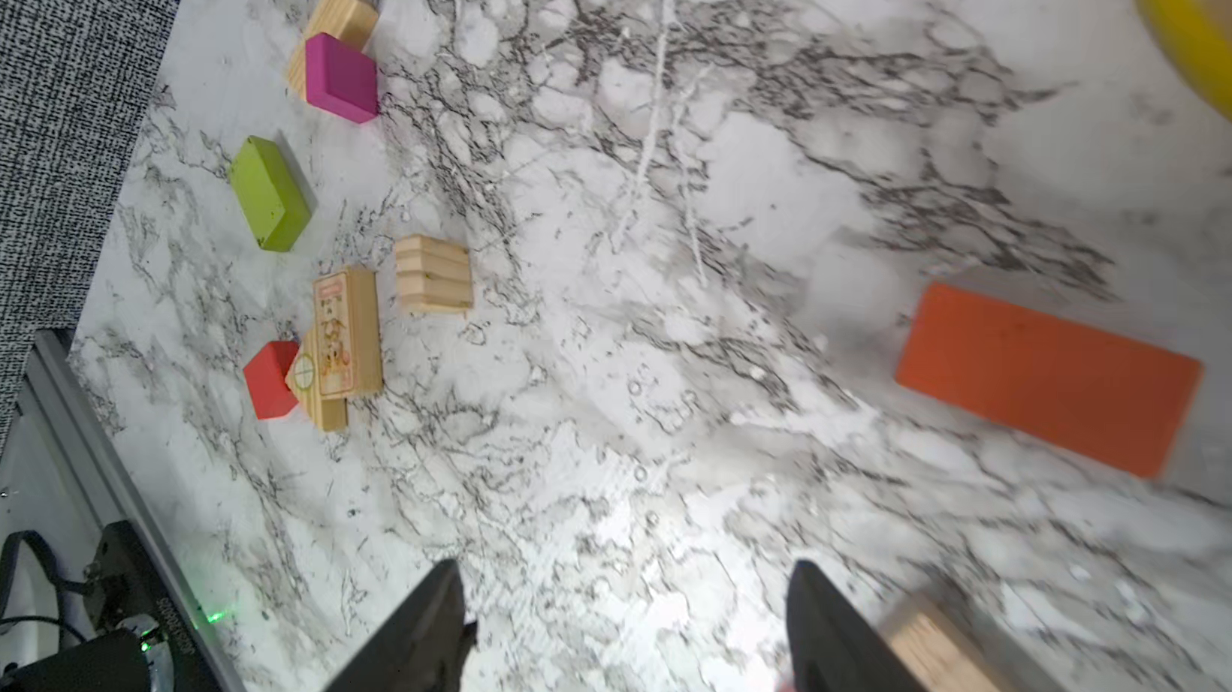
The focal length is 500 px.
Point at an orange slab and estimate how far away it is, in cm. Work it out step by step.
Pixel: (1047, 378)
Edges: (1028, 433), (1068, 320)
Size in the image = √((1068 − 1028)² + (433 − 320)²) = 120 px
True size ≈ 3.0 cm
Depth = focal length × true size ÷ size in the image = 500 × 3.0 ÷ 120 = 12.5 cm
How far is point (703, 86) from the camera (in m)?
0.19
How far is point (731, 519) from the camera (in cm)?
17.9
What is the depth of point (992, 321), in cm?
13.8
